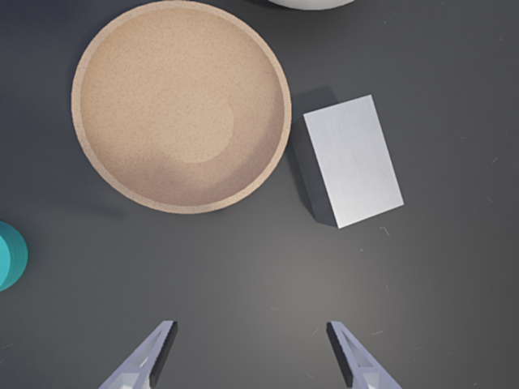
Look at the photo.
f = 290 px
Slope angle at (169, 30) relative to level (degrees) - 53°
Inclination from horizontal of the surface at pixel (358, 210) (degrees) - 0°
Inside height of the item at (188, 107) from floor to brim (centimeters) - 3.6 cm
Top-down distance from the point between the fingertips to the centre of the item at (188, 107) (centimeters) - 12.4 cm
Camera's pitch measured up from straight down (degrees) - 10°
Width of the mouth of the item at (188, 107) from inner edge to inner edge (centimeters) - 13.3 cm
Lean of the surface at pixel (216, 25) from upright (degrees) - 24°
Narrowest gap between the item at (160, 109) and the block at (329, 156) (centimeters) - 0.9 cm
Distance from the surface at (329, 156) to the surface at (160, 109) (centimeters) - 13.5 cm
